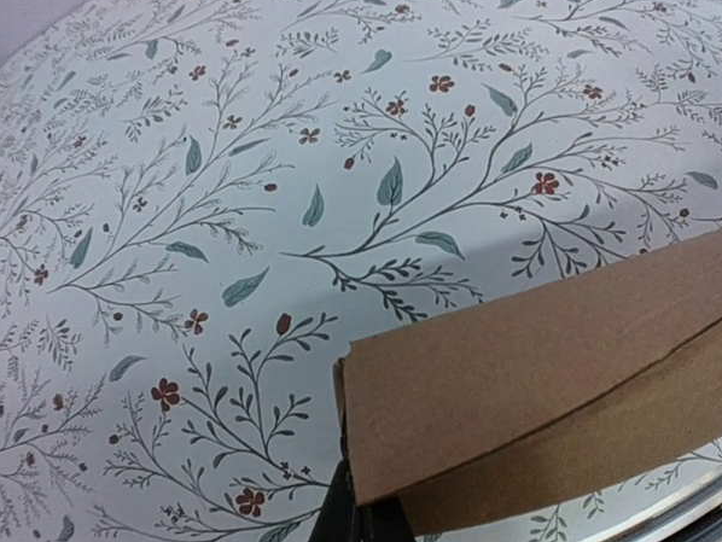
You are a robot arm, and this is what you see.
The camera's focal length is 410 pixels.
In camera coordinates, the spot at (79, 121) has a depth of thirty-one centimetres.
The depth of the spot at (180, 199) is twenty-five centimetres.
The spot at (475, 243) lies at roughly twenty-one centimetres from the camera.
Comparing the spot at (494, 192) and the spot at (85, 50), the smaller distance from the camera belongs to the spot at (494, 192).
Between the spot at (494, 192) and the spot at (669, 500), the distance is twenty centimetres.
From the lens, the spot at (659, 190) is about twenty centimetres away.
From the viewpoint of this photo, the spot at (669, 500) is fifteen centimetres away.
